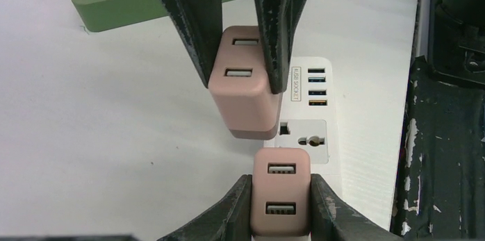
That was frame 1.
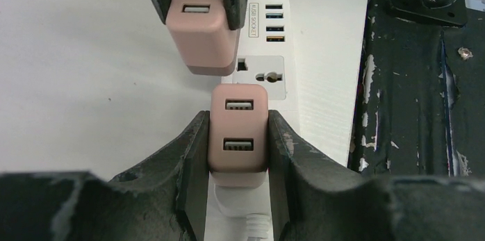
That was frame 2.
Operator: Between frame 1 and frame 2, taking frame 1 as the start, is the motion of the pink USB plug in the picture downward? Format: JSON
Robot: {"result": "no"}
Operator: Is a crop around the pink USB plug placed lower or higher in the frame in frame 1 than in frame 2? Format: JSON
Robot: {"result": "lower"}
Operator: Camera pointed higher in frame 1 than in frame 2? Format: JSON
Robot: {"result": "yes"}
